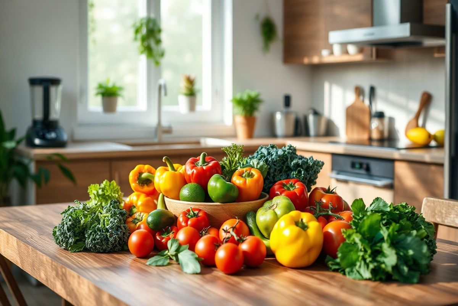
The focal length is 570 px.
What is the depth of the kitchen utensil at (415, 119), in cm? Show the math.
Endpoints: (428, 91), (406, 135)
Physical span ≈ 33.3 cm
Apparent span = √((428 - 406)² + (135 - 91)²) = 49 px
Depth = focal length × physical span / apparent span = 570 × 33.3 / 49 = 387.4 cm
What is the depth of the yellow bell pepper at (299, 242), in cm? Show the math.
Endpoints: (296, 210), (296, 268)
Physical span ≈ 12.6 cm
Apparent span = 268 - 210 = 58 px
Depth = focal length × physical span / apparent span = 570 × 12.6 / 58 = 123.8 cm
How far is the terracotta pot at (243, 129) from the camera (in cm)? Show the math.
Endpoints: (245, 115), (245, 139)
Physical span ≈ 19.1 cm
Apparent span = 139 - 115 = 24 px
Depth = focal length × physical span / apparent span = 570 × 19.1 / 24 = 453.6 cm
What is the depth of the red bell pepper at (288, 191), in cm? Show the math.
Endpoints: (268, 194), (308, 194)
Physical span ≈ 9.9 cm
Apparent span = 308 - 268 = 40 px
Depth = focal length × physical span / apparent span = 570 × 9.9 / 40 = 141.1 cm
